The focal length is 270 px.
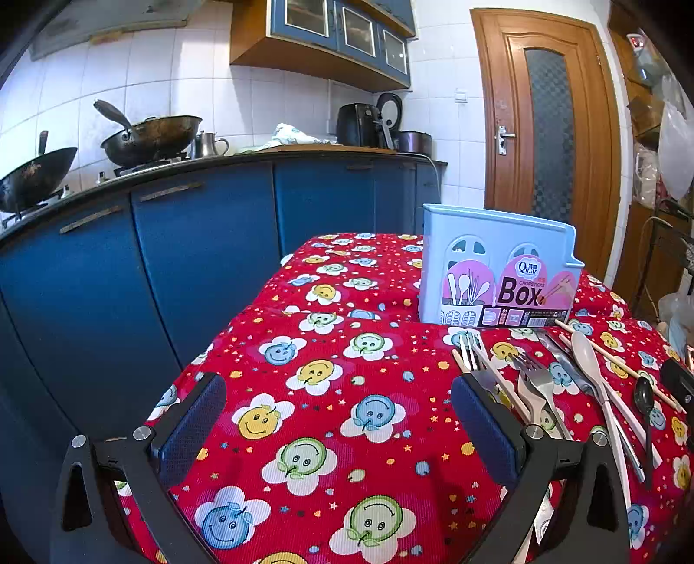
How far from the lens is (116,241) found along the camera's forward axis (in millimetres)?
398

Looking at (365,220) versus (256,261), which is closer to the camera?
(256,261)

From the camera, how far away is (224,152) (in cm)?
88.1

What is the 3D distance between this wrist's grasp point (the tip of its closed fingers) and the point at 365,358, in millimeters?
80

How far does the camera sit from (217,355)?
0.683 feet

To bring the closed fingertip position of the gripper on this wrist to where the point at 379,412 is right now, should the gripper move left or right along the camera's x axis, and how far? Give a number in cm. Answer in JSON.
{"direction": "right", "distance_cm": 2.5}

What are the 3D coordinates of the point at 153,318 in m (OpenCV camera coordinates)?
(-0.433, 0.050, 0.507)

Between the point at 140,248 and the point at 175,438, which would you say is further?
the point at 140,248

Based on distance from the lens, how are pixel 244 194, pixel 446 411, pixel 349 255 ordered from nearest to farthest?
pixel 446 411
pixel 349 255
pixel 244 194

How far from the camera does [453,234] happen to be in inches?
8.43

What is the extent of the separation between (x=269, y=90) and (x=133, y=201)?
0.994 metres

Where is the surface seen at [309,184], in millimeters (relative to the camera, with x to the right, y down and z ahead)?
(-96, -338, 750)

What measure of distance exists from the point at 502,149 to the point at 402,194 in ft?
2.365

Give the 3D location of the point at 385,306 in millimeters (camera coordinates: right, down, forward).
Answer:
(51, 11, 307)

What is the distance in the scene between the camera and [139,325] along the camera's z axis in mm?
481

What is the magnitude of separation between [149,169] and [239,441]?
58.9 centimetres

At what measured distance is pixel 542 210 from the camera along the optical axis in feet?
3.749

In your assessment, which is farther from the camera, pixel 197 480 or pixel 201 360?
pixel 201 360

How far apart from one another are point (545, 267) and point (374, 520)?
0.252m

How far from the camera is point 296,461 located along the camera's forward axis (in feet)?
0.424

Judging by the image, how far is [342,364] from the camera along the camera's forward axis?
200 mm

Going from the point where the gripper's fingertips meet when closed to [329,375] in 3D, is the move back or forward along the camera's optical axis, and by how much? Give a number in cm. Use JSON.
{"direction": "forward", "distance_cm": 6.0}

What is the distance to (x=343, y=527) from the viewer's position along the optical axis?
0.093m

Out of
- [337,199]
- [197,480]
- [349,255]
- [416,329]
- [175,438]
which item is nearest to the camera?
[175,438]

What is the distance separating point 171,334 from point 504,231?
676 mm

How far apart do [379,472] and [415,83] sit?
1943 millimetres

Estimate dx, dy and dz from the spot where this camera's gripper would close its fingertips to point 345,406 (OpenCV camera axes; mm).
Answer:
(3, 37, 36)
